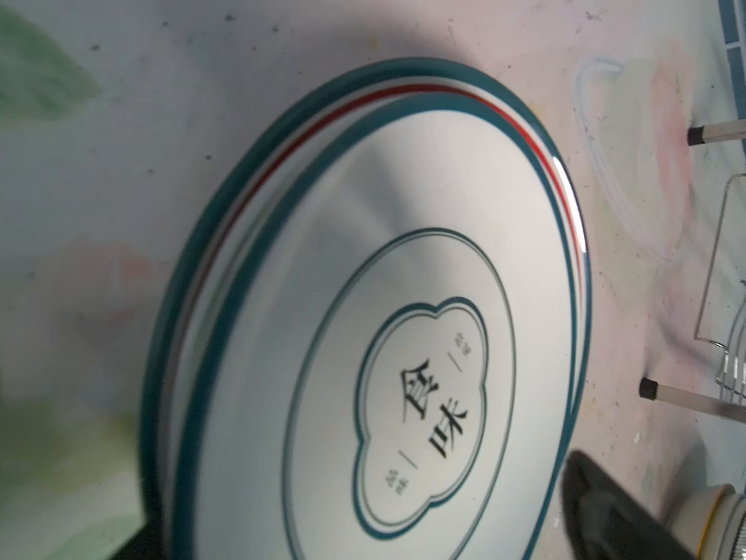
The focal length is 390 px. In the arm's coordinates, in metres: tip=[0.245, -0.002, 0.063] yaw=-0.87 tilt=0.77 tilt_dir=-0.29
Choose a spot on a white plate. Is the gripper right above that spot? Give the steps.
White plate: pixel (394, 324)
Where the gripper would land: (302, 383)
Error right in the picture ≈ 0.031 m
Error up in the picture ≈ 0.017 m
Picture right, in the arm's axes = (cos(yaw), sin(yaw)) = (cos(-0.87), sin(-0.87)) = (0.645, -0.764)
Picture up, in the arm's axes = (-sin(yaw), cos(yaw)) = (0.764, 0.645)
Move = error right * picture right + error up * picture up = 0.031 * (0.645, -0.764) + 0.017 * (0.764, 0.645) = (0.033, -0.013) m
Target = tip + move = (0.245, -0.002) + (0.033, -0.013) = (0.278, -0.015) m
Distance to move = sqrt(0.033^2 + (-0.013)^2) = 0.035 m
Lined up (within 0.02 m)? 0.035 >= 0.02, so no
